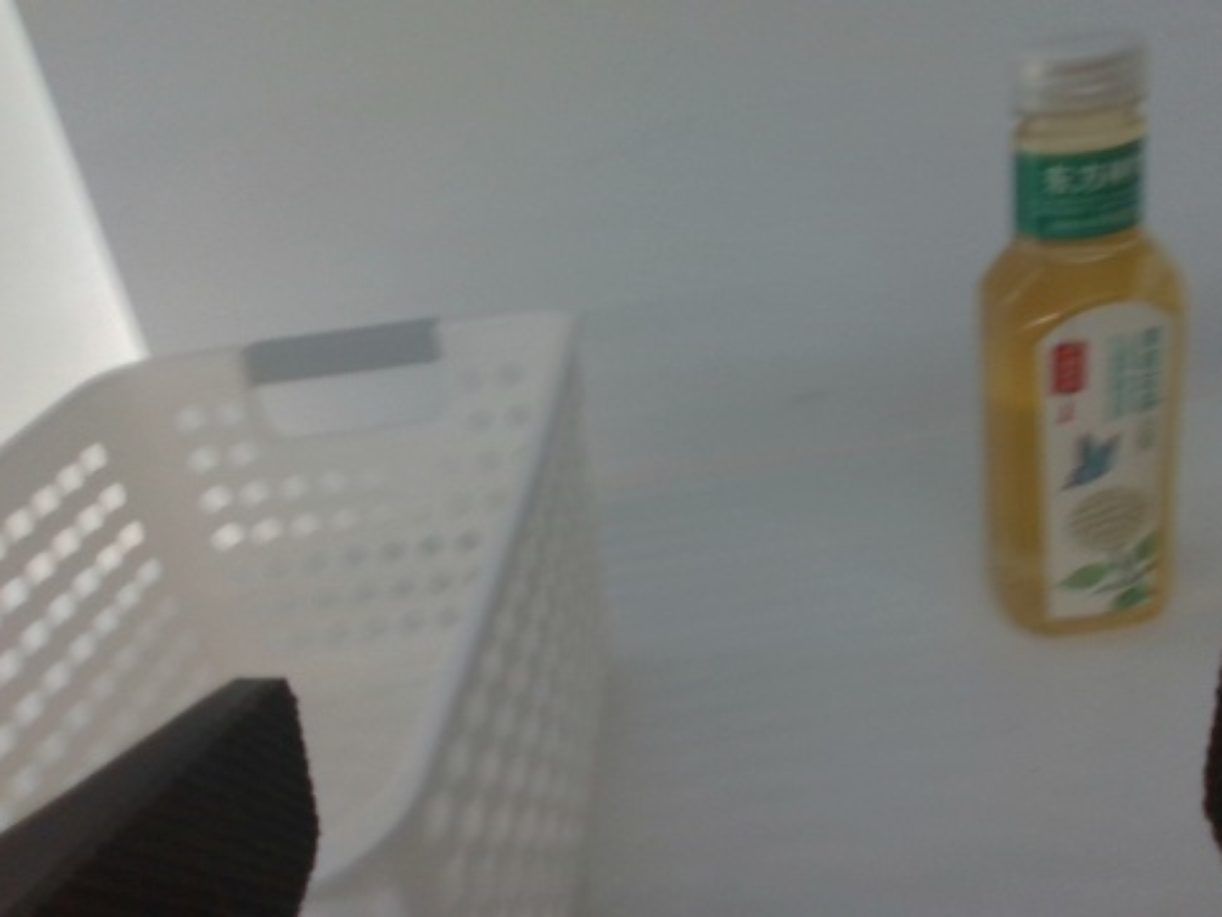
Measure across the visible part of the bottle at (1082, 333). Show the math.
Real size ≈ 6.4 cm
Endpoints: (981, 333), (1185, 333)
Apparent size = 1185 − 981 = 204 px
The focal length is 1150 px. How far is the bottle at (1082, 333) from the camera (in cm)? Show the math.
Depth = focal length × real size / apparent size = 1150 × 6.4 / 204 = 36.1 cm
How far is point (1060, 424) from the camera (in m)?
0.387
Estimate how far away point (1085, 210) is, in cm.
36.0
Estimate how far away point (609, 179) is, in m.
0.548
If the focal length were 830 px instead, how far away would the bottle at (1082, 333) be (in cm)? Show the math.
Depth = focal length × real size / apparent size = 830 × 6.4 / 204 = 26.0 cm
